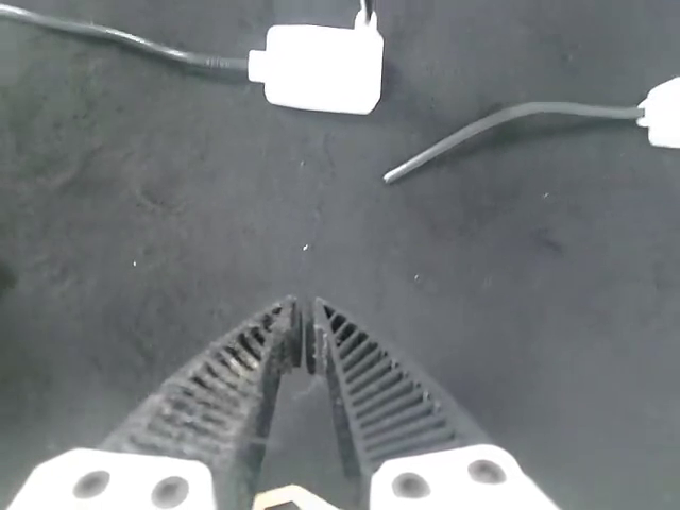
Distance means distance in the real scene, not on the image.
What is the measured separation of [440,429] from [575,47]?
21.5 cm

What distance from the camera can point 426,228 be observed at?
223 millimetres

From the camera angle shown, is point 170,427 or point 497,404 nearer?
point 170,427

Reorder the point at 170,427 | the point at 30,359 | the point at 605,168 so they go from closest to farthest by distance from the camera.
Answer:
the point at 170,427 → the point at 30,359 → the point at 605,168

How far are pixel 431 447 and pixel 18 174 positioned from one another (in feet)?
0.68

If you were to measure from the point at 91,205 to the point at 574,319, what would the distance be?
0.23 m

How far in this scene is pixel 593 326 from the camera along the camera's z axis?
229mm

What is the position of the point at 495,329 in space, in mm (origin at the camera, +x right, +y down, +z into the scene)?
(75, 38, 225)

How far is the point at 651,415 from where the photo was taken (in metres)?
0.23

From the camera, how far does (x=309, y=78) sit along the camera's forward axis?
205mm

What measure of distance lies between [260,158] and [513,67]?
12.6 centimetres

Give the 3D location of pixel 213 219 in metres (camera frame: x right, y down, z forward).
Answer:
(-0.054, -0.012, 0.215)

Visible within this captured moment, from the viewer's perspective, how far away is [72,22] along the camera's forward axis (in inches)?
8.25

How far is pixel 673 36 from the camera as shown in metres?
0.23

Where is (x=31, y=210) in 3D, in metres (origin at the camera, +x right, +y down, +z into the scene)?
(-0.130, -0.016, 0.208)

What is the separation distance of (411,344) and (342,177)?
0.08 meters

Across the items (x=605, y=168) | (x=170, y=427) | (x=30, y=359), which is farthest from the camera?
(x=605, y=168)

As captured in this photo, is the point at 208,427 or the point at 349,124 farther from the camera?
the point at 349,124

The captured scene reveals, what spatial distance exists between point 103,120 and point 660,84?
0.853 feet

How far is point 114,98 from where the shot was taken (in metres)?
0.21

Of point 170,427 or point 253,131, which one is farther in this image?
point 253,131

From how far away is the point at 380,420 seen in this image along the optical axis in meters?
0.09

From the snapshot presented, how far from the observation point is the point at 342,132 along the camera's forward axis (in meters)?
0.22
